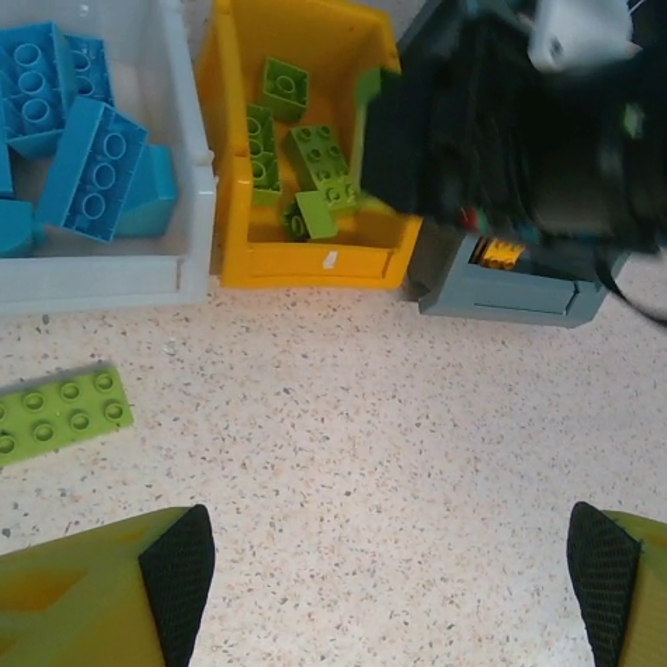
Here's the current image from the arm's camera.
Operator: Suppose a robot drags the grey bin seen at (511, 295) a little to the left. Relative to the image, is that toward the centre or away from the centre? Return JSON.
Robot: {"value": "toward the centre"}
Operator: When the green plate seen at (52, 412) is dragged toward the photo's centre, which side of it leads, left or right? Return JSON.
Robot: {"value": "right"}
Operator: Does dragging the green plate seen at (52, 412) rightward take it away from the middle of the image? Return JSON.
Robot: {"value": "no"}
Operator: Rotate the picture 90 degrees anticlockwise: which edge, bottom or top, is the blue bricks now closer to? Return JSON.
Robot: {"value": "bottom"}
